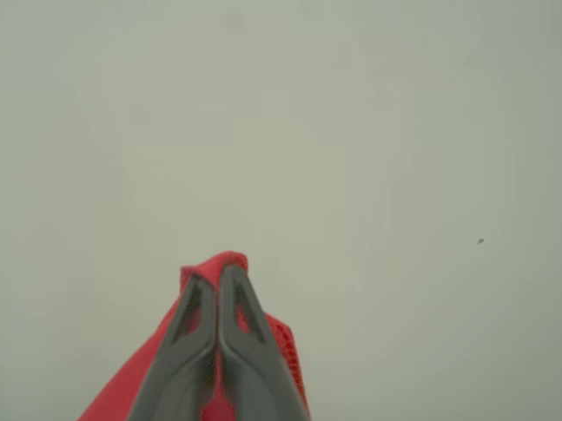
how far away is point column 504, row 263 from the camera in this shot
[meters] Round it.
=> The z-distance from the camera to point column 504, row 263 is 0.52 m.
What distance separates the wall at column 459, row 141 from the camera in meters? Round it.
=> The z-distance from the camera to the wall at column 459, row 141 is 0.50 m.
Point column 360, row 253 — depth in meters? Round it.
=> The distance from the camera to point column 360, row 253 comes out to 0.52 m.
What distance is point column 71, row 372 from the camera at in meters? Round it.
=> Along the camera's viewing axis, point column 71, row 372 is 0.54 m out.
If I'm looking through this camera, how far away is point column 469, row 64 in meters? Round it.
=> The distance from the camera to point column 469, row 64 is 0.48 m.
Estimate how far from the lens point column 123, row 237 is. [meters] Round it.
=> Seen from the camera, point column 123, row 237 lies at a depth of 0.51 m.
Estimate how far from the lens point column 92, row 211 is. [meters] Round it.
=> The depth of point column 92, row 211 is 0.50 m.
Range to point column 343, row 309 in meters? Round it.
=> Measured from the camera, point column 343, row 309 is 0.53 m away.
